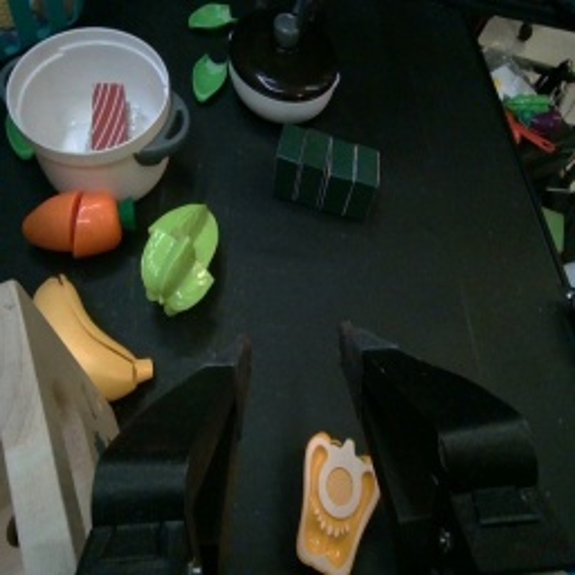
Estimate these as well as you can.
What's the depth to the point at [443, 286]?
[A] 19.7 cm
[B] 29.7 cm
[B] 29.7 cm

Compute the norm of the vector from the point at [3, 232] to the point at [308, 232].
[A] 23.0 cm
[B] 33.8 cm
[A] 23.0 cm

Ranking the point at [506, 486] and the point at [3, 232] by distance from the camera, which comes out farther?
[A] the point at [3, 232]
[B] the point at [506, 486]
[A] the point at [3, 232]

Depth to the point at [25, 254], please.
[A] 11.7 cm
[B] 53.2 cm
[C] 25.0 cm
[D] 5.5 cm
[C] 25.0 cm

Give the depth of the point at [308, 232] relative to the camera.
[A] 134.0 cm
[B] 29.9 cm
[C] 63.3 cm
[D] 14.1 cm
[B] 29.9 cm

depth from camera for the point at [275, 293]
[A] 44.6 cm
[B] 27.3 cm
[B] 27.3 cm

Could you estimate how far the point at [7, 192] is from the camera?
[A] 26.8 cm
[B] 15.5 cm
[A] 26.8 cm

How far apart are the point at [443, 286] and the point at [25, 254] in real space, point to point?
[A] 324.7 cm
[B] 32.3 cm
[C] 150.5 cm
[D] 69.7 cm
[B] 32.3 cm

